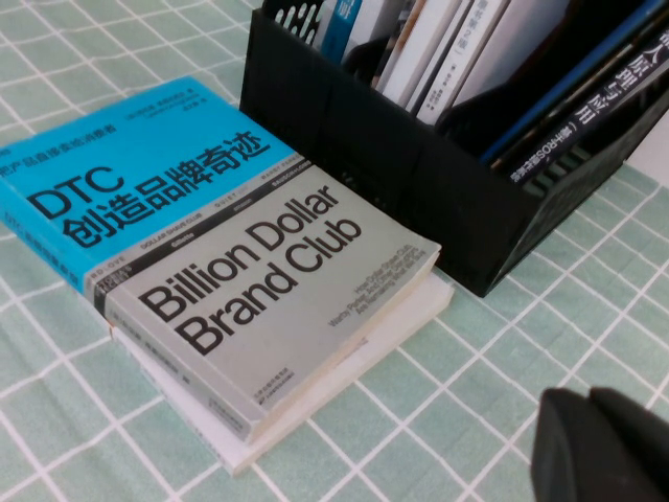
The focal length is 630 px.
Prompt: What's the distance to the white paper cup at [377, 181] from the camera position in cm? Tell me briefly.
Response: I can't see the white paper cup here.

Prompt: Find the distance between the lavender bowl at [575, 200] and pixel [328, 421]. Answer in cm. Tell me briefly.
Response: No lavender bowl in view, so I can't say.

Prompt: What depth would a depth sensor at the camera report for the white book at [346, 366] in cm? Tell me briefly.
Response: Its depth is about 32.9 centimetres.

Prompt: What's the depth of the holder at [418, 168] in this frame in cm? Tell me briefly.
Response: About 37.9 centimetres from the camera.

Prompt: how far pixel [610, 97] from pixel [198, 378]
Answer in cm. Tell me briefly.
Response: About 26.6 centimetres, straight-line.

